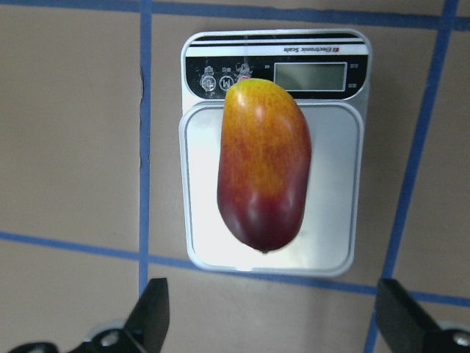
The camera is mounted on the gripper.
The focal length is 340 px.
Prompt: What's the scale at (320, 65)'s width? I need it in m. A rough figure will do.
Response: 0.14 metres

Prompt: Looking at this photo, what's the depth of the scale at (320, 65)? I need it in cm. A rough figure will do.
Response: 26 centimetres

